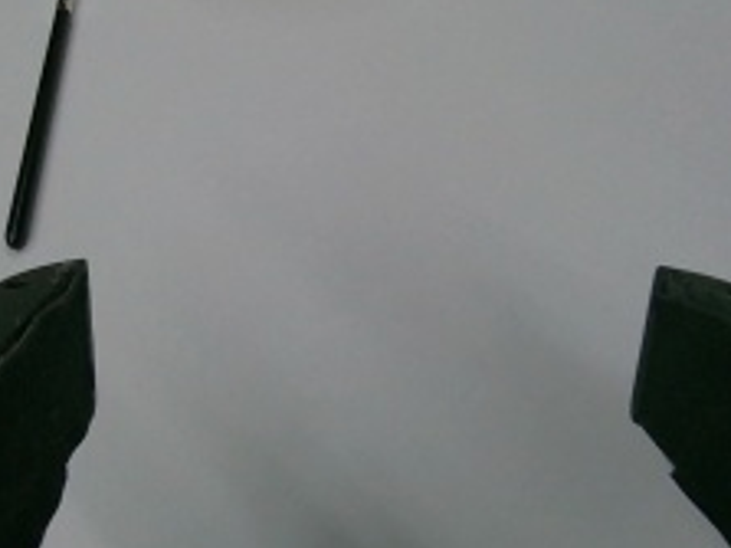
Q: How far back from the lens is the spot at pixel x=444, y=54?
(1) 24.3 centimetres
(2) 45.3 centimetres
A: 1
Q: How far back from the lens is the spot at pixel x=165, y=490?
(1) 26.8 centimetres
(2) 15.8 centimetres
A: 2
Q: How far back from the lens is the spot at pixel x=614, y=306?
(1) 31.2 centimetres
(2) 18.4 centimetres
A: 2
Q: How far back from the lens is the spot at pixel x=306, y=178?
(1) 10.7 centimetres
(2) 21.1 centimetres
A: 2
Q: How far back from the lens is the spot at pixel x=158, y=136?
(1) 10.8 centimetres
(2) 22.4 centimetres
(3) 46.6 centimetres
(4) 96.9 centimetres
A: 2
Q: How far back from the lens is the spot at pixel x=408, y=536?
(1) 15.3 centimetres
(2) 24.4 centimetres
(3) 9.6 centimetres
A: 1
